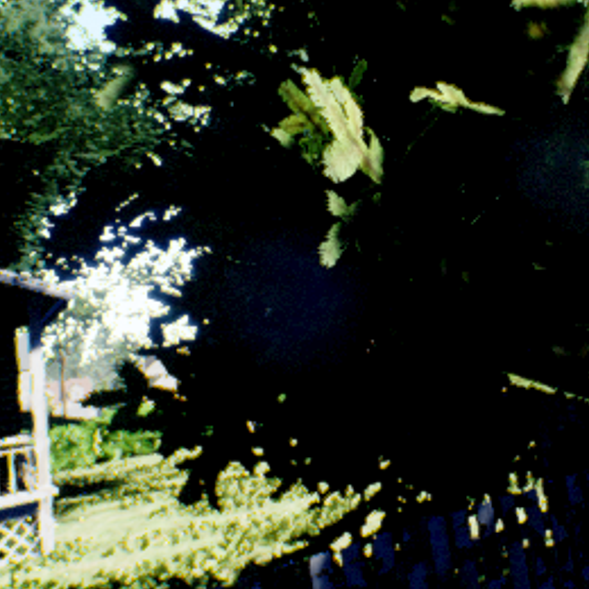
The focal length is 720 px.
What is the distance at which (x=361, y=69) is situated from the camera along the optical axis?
4.01 meters

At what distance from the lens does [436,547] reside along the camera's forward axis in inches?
174

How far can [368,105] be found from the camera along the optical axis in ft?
16.4

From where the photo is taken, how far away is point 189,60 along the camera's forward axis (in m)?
5.24

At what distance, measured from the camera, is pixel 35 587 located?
1153 cm

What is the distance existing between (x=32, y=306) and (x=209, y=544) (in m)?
5.62

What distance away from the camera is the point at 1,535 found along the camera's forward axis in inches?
707

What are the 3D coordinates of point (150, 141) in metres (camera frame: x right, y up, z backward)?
(-8.06, 9.37, -45.34)

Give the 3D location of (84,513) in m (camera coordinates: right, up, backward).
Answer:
(-4.62, -5.00, -19.14)

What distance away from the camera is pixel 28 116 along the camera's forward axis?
3091 cm

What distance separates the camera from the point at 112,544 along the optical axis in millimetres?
13377

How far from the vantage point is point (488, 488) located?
4.86 meters

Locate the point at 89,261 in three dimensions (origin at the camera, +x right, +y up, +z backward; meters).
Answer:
(-13.40, 2.66, -54.33)
